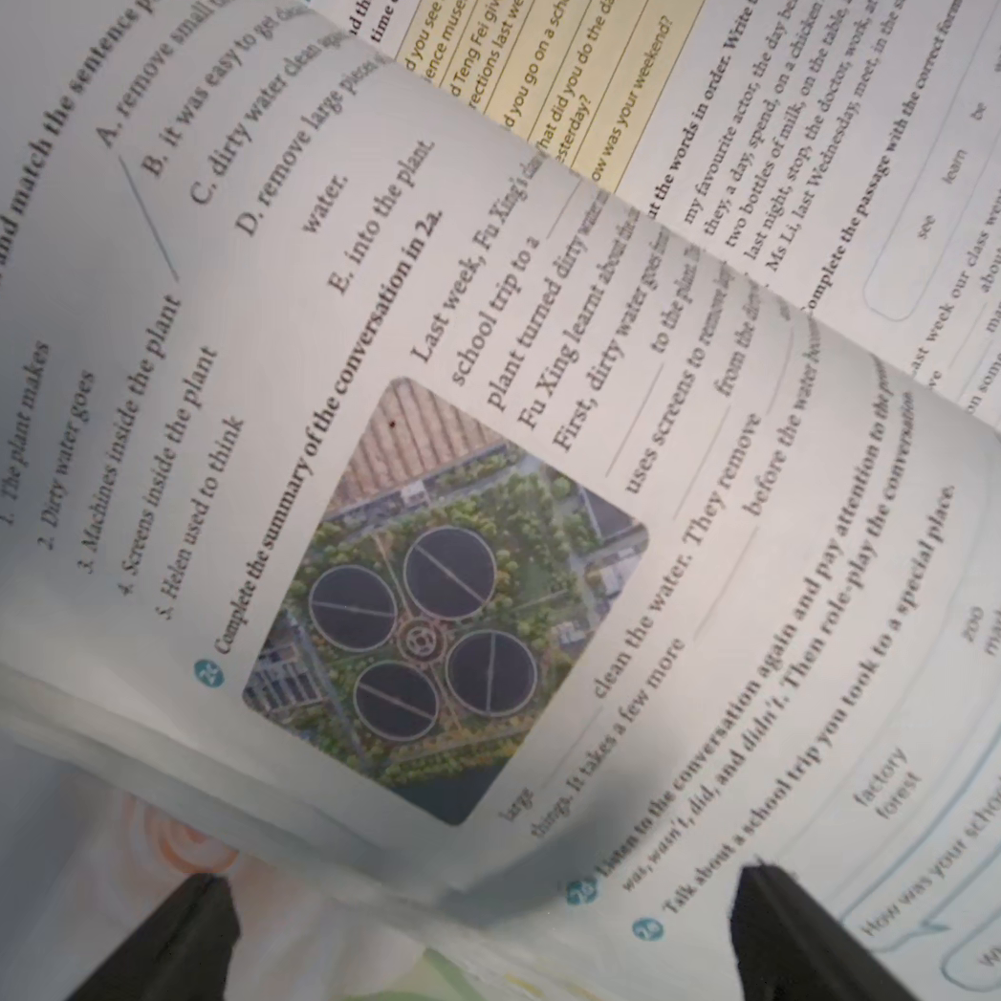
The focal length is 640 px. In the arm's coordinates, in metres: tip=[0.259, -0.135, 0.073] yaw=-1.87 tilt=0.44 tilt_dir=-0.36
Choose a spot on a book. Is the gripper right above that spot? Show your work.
Book: at (475, 512)
Spot straight below the gripper: (487, 773)
Error right in the picture ~ -0.002 m
Error up in the picture ~ 0.047 m
Picture right, in the arm's axes = (cos(yaw), sin(yaw)) = (cos(-1.87), sin(-1.87)) = (-0.295, -0.956)
Picture up, in the arm's axes = (-sin(yaw), cos(yaw)) = (0.956, -0.295)
Move = error right * picture right + error up * picture up = -0.002 * (-0.295, -0.956) + 0.047 * (0.956, -0.295) = (0.046, -0.012) m
Goal = tip + move = (0.259, -0.135) + (0.046, -0.012) = (0.305, -0.147) m
Length of the move = sqrt(0.046**2 + (-0.012)**2) = 0.048 m
Lined up (within 0.02 m)? 0.048 >= 0.02, so no
